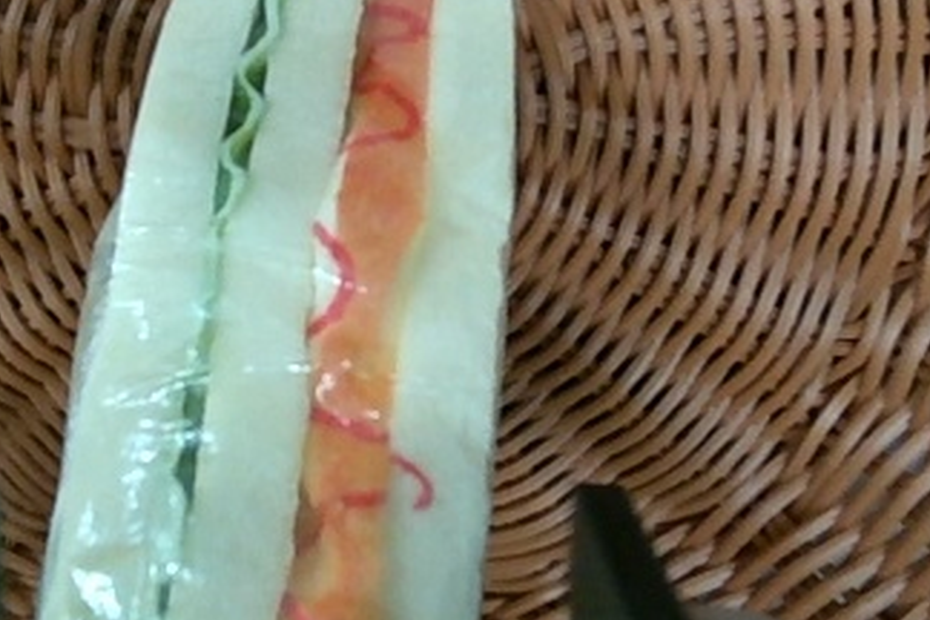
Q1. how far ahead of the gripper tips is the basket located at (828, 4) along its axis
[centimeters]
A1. 3.3 cm

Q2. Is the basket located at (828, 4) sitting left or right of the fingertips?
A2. right

